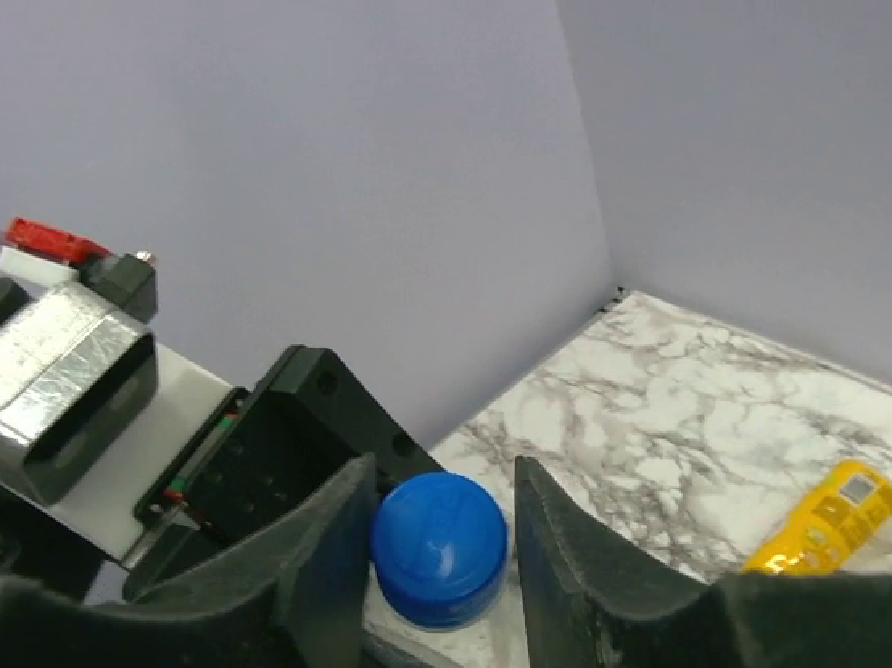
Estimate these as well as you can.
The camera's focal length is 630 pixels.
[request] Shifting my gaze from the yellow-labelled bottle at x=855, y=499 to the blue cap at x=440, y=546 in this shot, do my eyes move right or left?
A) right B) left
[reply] B
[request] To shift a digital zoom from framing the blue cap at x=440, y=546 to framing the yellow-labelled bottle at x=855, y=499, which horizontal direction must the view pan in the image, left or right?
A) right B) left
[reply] A
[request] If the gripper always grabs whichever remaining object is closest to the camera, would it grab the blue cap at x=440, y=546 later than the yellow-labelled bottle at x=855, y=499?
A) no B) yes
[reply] A
